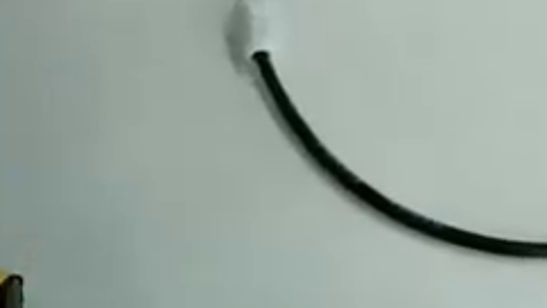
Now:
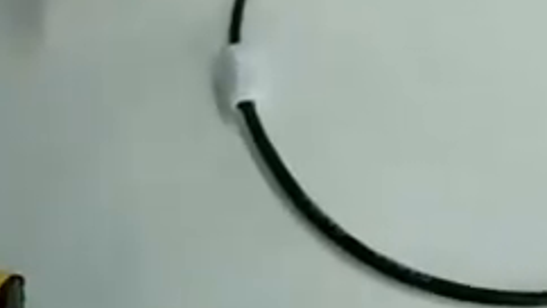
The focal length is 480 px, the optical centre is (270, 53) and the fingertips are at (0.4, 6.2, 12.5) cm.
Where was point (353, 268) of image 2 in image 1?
[369, 217]
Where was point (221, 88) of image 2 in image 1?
[235, 39]
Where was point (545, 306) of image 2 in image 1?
out of view
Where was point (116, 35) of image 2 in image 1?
out of view
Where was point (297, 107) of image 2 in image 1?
[307, 62]
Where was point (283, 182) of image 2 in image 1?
[298, 130]
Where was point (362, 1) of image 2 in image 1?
out of view
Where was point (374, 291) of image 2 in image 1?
[387, 244]
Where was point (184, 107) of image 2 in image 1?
[196, 60]
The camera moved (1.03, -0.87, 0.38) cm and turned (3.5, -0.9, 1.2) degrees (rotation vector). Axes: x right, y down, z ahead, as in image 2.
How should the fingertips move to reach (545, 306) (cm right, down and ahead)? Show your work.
Match in image 1: out of view, so can't triangulate
Depth by eye: about 14.8 cm
Right of the camera: about 10.9 cm
Down from the camera: about 10.1 cm
From the fingertips = (right, down, depth) - fingertips = (10.9, 10.1, 14.8) - (0.4, 6.2, 12.5) = (10.5, 3.9, 2.3) cm
Between the fingers? no
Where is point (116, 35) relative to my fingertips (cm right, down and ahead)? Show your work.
Match in image 1: out of view, so can't triangulate
Depth by eye: about 27.1 cm
Right of the camera: about -9.0 cm
Down from the camera: about -1.1 cm
From the fingertips = (right, down, depth) - fingertips = (-9.0, -1.1, 27.1) - (0.4, 6.2, 12.5) = (-9.4, -7.3, 14.6) cm
Between the fingers? no
